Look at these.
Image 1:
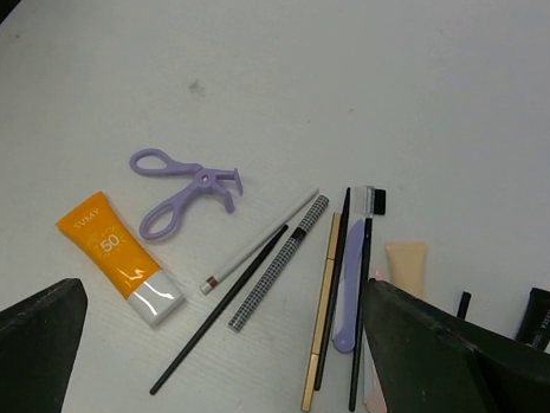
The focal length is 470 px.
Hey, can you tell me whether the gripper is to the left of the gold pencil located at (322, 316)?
yes
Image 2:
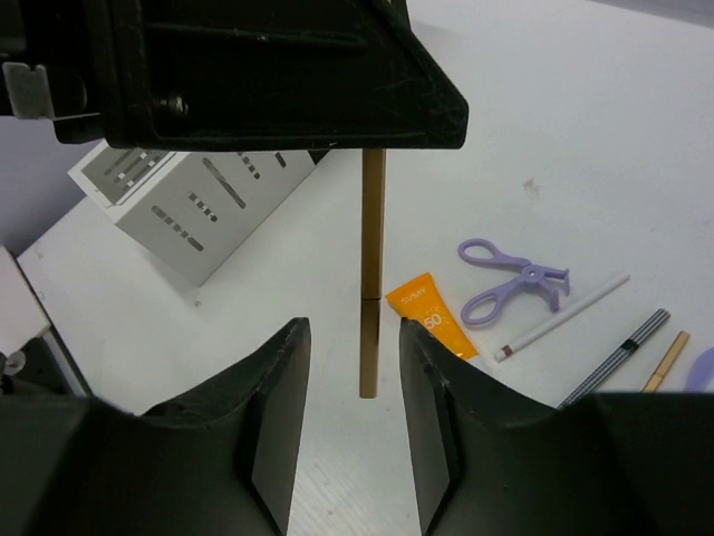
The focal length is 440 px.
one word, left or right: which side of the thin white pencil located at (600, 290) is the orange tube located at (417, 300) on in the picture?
left
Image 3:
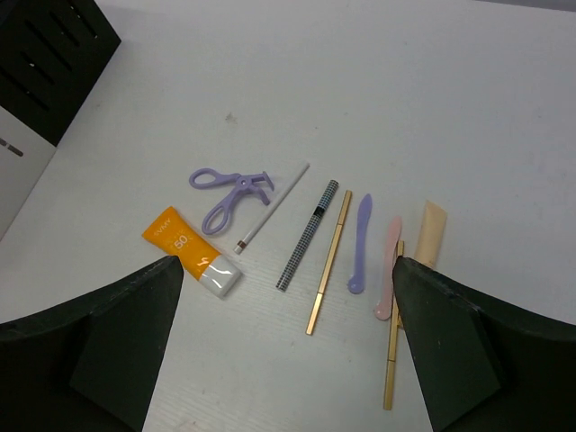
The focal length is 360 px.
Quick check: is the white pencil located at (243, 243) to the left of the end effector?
yes
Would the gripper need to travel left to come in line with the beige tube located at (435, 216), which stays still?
no
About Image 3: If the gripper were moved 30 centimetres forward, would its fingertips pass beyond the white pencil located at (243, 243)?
yes
